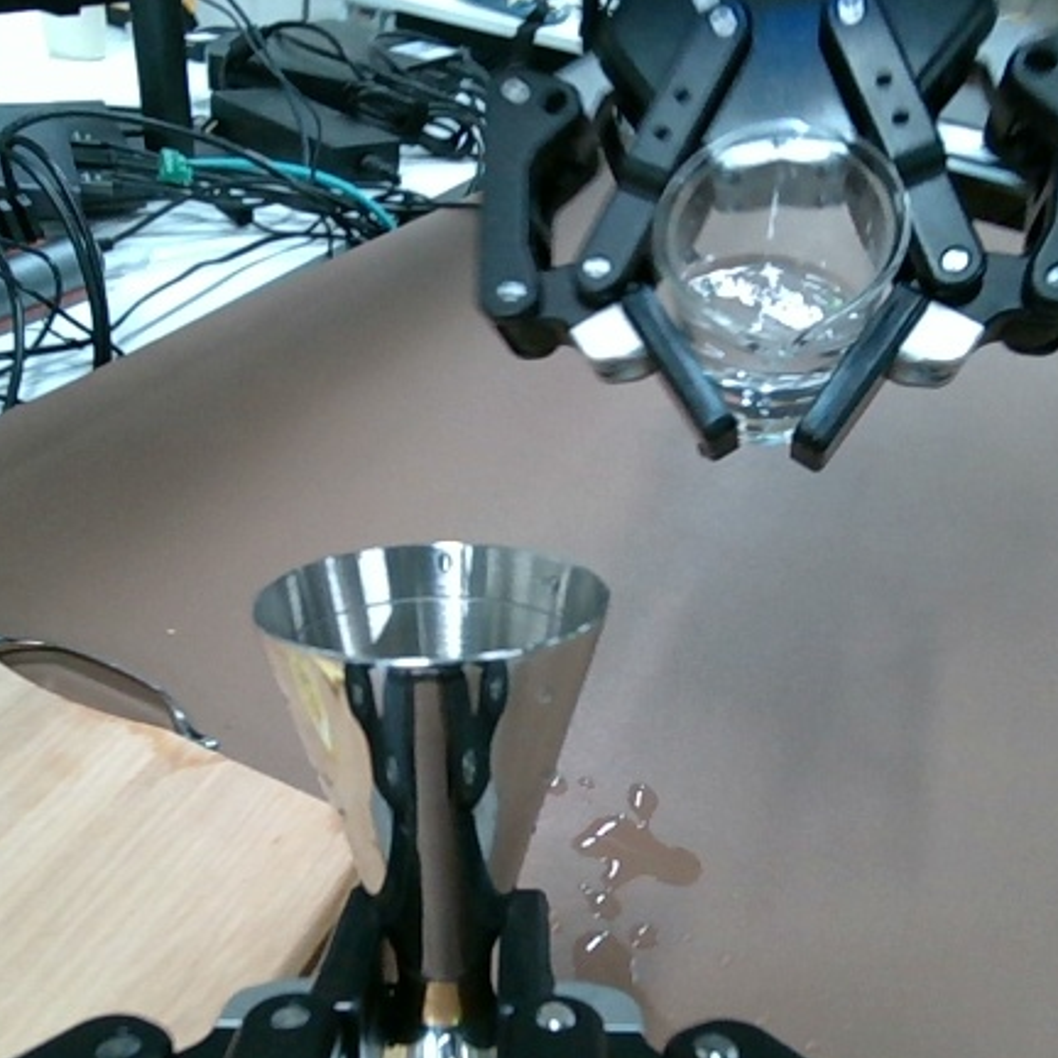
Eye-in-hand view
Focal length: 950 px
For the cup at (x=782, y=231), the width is 53 mm.
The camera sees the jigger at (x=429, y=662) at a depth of 105 mm.
